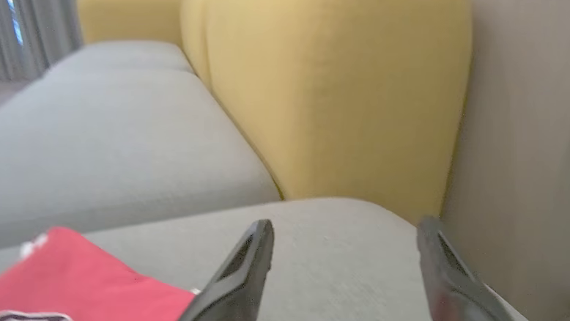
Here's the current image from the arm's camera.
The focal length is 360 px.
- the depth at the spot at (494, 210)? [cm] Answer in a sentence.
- It's about 58.5cm away.
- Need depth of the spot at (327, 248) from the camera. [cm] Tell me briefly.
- 35.3cm from the camera.
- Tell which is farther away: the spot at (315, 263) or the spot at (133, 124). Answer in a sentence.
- The spot at (133, 124) is the farther one.
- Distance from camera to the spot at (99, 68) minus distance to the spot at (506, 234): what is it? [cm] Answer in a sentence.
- The spot at (99, 68) is 88.4cm farther back.
